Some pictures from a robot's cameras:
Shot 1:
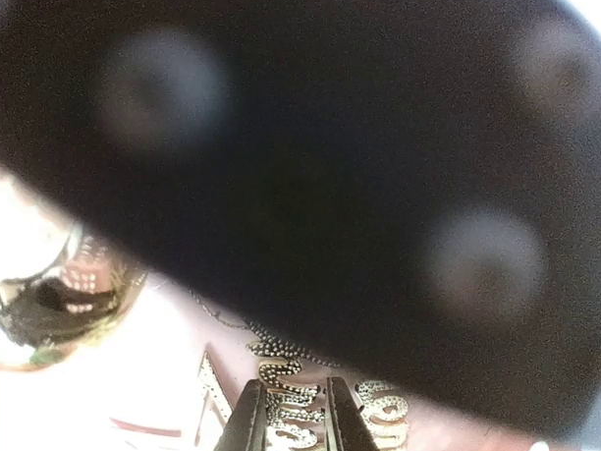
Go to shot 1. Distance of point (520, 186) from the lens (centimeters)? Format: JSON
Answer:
{"answer_cm": 8.6}
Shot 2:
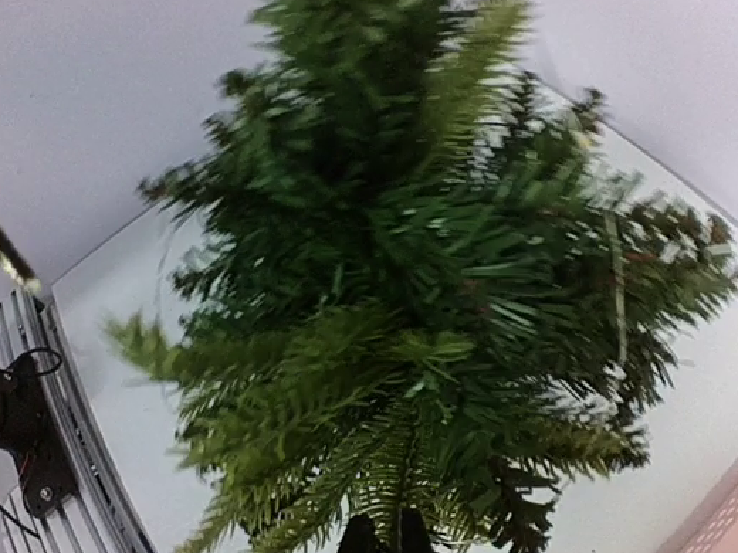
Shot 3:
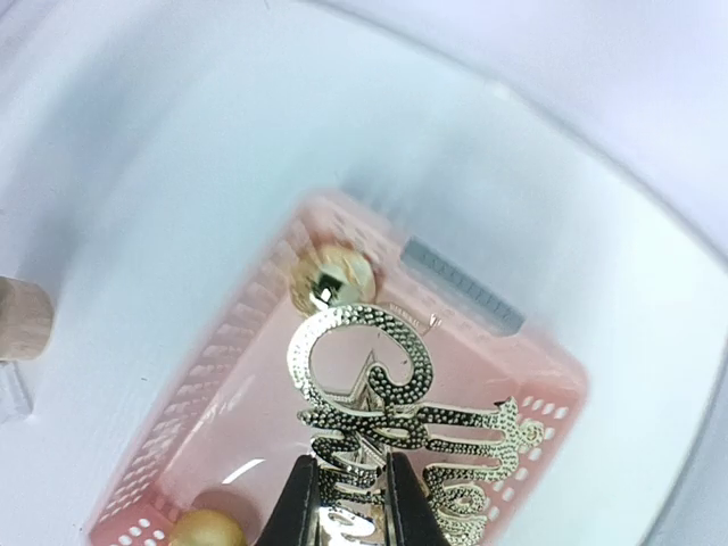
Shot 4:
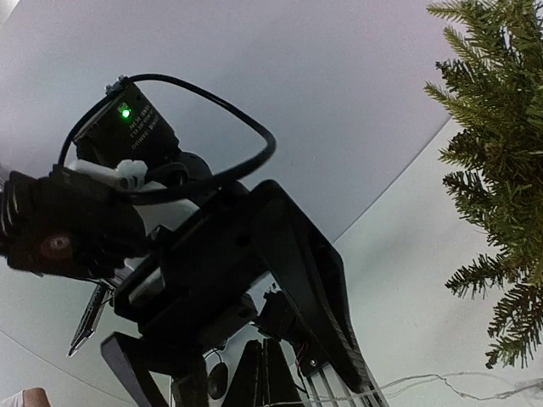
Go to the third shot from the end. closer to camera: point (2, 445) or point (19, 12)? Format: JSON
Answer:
{"answer": "point (19, 12)"}
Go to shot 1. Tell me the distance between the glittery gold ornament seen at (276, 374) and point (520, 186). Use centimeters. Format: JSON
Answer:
{"answer_cm": 9.0}
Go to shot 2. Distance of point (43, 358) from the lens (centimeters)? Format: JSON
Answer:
{"answer_cm": 50.4}
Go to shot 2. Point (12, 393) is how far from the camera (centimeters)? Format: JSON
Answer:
{"answer_cm": 41.4}
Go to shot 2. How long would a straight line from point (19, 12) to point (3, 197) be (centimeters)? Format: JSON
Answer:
{"answer_cm": 21.5}
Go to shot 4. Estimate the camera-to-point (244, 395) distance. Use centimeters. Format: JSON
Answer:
{"answer_cm": 6.1}
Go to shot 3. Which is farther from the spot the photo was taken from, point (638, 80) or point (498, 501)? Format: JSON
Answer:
{"answer": "point (638, 80)"}
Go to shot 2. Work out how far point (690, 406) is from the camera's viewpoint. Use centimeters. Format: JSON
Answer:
{"answer_cm": 37.5}
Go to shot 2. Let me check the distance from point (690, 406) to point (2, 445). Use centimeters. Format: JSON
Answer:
{"answer_cm": 69.2}
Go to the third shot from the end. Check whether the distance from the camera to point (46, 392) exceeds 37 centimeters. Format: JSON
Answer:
{"answer": true}
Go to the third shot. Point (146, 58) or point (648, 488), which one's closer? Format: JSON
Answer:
{"answer": "point (648, 488)"}
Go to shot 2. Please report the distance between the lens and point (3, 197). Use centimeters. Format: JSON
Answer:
{"answer_cm": 45.2}
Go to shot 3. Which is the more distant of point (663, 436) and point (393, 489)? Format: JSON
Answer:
{"answer": "point (663, 436)"}
